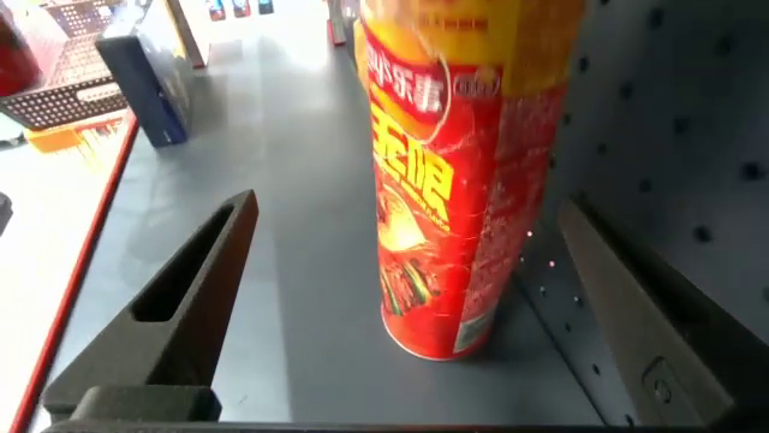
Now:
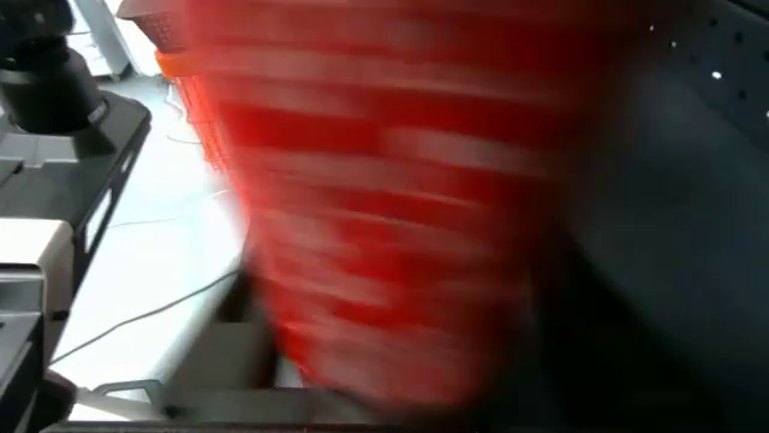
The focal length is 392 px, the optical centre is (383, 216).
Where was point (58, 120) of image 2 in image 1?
out of view
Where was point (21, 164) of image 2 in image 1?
out of view
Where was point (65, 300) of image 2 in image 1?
out of view
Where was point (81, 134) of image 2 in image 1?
out of view
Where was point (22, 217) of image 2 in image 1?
out of view
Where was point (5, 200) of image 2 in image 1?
out of view
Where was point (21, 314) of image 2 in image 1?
out of view
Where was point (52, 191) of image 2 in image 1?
out of view
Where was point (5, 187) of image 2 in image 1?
out of view
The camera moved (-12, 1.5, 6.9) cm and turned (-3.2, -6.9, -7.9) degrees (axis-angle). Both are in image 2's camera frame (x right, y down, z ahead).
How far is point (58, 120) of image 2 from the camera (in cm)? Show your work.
Same point in image 1: out of view, so can't triangulate
Depth ≈ 39.7 cm
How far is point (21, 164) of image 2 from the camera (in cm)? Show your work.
Same point in image 1: out of view, so can't triangulate
Depth ≈ 39.1 cm
